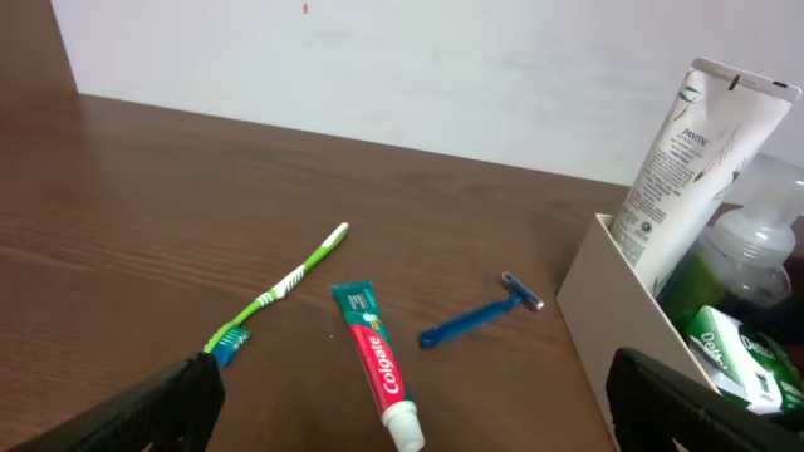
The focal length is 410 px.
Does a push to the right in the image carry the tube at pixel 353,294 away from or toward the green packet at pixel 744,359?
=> toward
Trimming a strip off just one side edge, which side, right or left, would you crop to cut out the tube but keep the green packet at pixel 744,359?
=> left
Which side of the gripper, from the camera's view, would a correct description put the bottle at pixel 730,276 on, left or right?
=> right
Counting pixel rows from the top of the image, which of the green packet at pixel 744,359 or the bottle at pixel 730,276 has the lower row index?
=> the bottle
